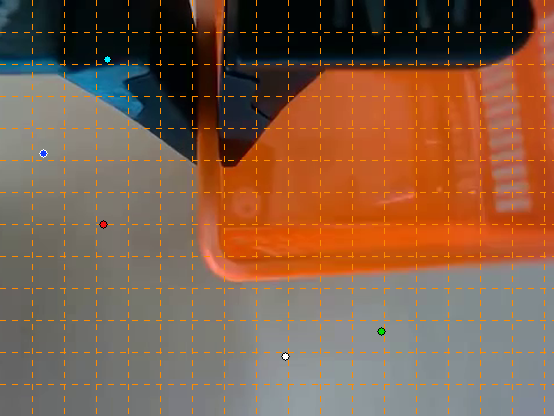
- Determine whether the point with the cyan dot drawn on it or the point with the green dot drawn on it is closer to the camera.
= point with the cyan dot drawn on it
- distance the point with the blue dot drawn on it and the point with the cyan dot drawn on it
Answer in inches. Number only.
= 6.3
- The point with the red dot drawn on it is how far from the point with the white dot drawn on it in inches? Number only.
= 5.0
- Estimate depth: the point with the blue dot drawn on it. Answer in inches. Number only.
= 7.0
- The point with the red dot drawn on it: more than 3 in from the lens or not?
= yes
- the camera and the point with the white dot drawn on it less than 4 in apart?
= no
